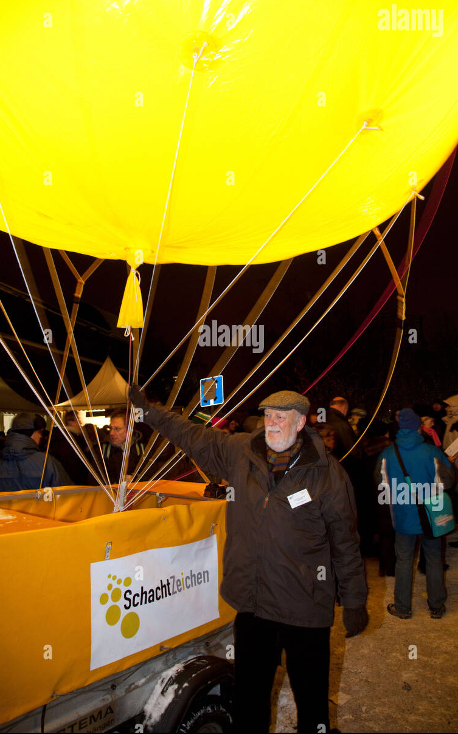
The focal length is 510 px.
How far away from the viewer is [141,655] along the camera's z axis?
7.58 ft

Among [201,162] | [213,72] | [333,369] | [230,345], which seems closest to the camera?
[213,72]

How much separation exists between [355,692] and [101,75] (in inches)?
163

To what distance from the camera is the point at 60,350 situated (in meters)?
19.8

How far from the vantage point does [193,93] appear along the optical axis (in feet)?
8.01

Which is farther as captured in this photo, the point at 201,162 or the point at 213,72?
the point at 201,162

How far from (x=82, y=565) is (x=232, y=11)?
2430 mm

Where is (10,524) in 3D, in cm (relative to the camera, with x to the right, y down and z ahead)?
(-93, 67, 216)

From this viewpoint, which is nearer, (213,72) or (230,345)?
(213,72)

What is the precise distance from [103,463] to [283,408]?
8.12 feet

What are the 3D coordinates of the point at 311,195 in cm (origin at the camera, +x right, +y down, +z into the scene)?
(53, -111, 326)

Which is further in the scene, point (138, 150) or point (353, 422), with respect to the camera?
point (353, 422)

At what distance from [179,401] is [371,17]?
20.3m

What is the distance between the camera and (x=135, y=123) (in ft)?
8.32

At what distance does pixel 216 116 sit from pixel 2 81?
103cm

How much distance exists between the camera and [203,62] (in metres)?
2.31

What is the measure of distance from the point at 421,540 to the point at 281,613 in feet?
10.1

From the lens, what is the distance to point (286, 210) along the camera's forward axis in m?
3.35

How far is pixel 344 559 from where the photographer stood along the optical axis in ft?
8.23

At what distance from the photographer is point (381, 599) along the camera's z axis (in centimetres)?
528

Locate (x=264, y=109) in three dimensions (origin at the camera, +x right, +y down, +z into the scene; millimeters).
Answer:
(179, -1312, 2563)

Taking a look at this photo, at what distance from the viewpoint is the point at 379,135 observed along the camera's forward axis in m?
2.98

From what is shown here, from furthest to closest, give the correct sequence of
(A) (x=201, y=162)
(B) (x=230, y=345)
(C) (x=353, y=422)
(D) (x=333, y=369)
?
(D) (x=333, y=369) → (C) (x=353, y=422) → (B) (x=230, y=345) → (A) (x=201, y=162)
